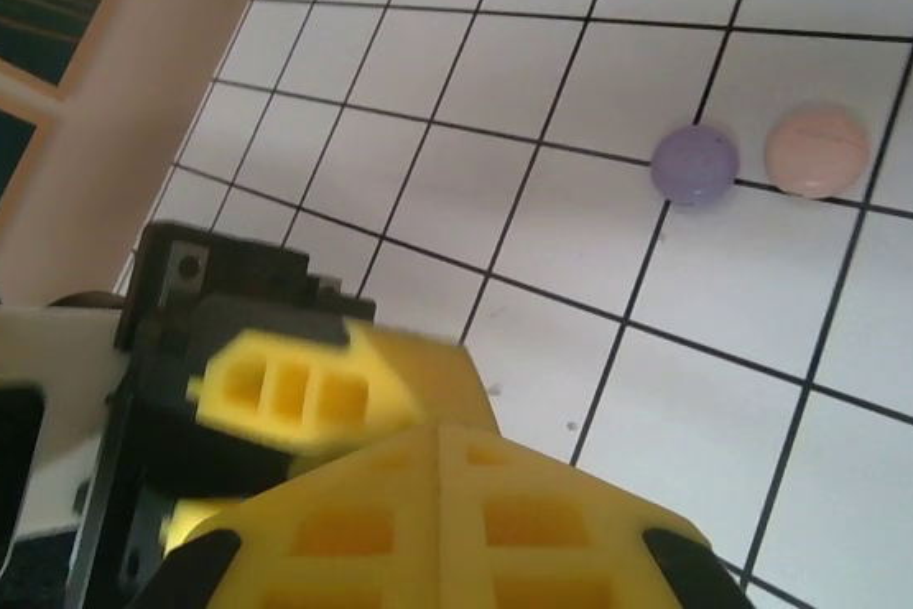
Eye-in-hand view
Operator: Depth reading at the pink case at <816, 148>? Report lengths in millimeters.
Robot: 348 millimeters
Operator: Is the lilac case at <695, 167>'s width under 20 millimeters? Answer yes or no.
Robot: no
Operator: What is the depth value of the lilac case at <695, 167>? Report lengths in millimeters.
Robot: 378 millimeters
